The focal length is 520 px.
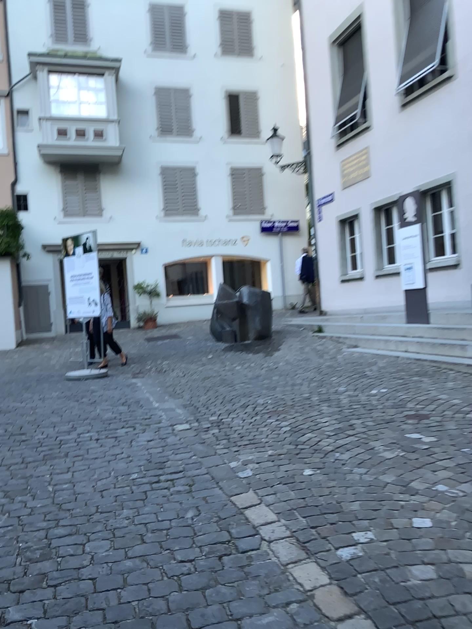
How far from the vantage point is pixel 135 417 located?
4.98 metres

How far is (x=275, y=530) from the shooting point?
265cm

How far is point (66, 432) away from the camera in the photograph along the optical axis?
4.64 meters

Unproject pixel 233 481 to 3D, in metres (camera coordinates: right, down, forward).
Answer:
(-0.01, 1.11, 3.32)

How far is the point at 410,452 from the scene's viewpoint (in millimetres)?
3539

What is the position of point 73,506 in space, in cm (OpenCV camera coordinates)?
(-95, 117, 308)

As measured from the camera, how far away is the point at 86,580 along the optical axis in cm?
230

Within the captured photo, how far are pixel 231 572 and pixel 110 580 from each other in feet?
1.74

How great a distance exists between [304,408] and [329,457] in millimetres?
1313

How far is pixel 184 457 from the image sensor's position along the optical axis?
3.84 m

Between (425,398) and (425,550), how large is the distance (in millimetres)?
2617

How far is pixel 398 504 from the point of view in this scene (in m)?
2.82

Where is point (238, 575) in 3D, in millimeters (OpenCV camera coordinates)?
(15, 1170, 2285)

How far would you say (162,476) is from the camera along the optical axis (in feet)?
11.4

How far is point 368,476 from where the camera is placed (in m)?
3.21
